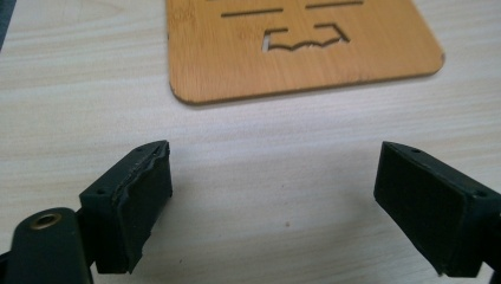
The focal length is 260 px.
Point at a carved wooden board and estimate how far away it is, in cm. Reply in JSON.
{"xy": [254, 47], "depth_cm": 13.3}
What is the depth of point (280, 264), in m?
0.095
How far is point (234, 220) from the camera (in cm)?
10.1
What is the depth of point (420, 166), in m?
0.071
